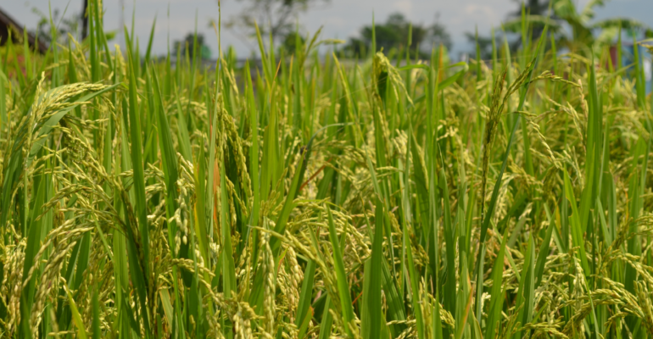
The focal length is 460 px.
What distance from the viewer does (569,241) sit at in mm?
991

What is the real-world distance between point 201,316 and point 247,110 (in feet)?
1.76

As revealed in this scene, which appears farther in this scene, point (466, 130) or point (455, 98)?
point (455, 98)

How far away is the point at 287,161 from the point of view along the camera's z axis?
1.26 metres

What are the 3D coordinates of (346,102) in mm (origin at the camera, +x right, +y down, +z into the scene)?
(67, -222, 1538)

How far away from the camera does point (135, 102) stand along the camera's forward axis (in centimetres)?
72

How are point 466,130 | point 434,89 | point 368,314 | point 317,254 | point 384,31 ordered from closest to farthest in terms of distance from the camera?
point 317,254 < point 368,314 < point 434,89 < point 466,130 < point 384,31

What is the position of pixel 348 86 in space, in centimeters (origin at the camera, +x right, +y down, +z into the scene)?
(6, -25, 138)

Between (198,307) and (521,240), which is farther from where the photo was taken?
(521,240)

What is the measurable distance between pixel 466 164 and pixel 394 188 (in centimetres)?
25

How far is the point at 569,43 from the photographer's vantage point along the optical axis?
8211 millimetres

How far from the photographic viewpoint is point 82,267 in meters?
0.79

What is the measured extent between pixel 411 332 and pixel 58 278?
55cm

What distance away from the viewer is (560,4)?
2281 cm

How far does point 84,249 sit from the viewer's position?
0.79 meters

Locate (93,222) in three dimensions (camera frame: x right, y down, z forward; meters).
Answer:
(-0.30, 0.07, 0.59)

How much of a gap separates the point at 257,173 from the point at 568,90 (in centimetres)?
147

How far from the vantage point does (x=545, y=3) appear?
51250 mm

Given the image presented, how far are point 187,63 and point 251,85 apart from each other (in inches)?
58.3

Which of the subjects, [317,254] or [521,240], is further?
[521,240]

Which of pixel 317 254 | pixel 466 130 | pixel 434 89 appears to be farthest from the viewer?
pixel 466 130

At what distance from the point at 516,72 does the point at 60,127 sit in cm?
172

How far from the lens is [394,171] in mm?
1074
